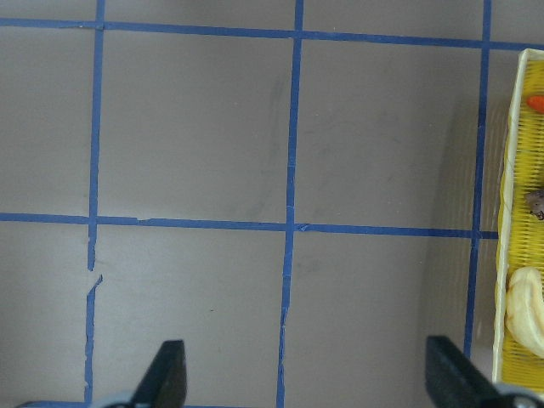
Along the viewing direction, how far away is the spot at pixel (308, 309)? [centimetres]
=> 49.8 cm
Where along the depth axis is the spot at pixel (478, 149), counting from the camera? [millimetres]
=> 494 mm
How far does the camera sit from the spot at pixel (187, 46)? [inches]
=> 18.8 in
